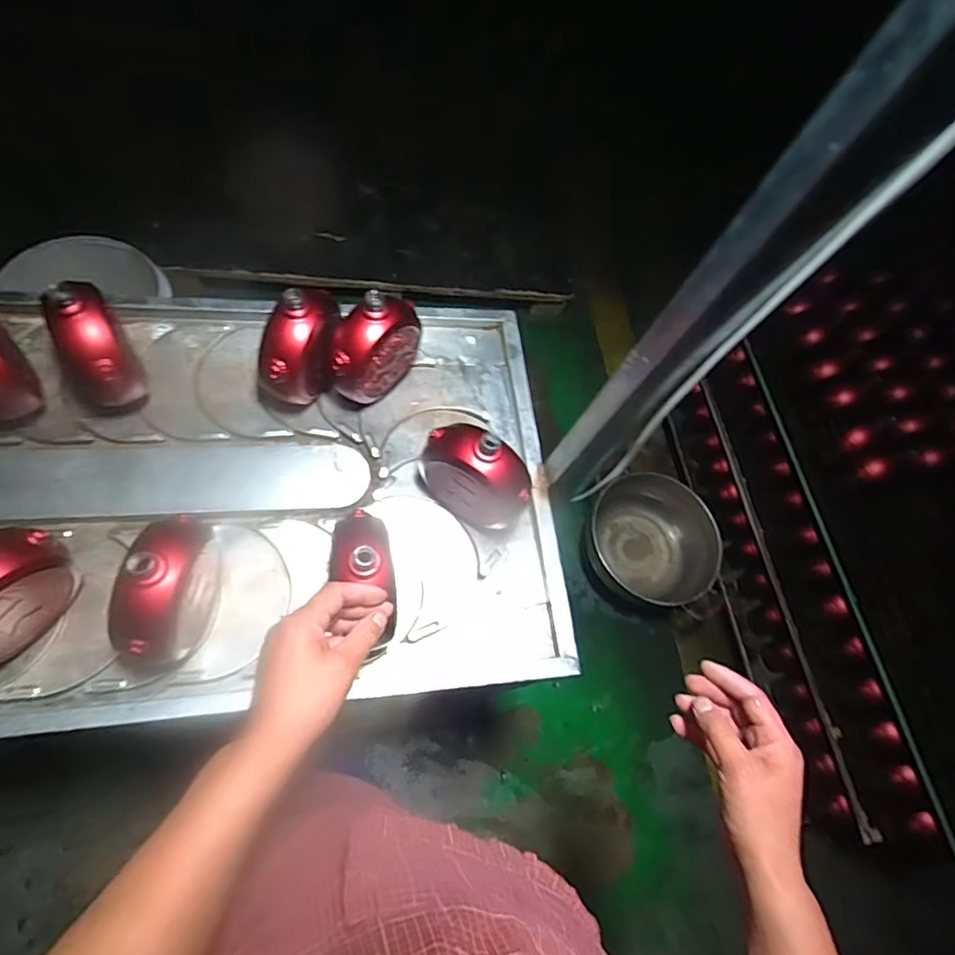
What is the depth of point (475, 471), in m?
0.636
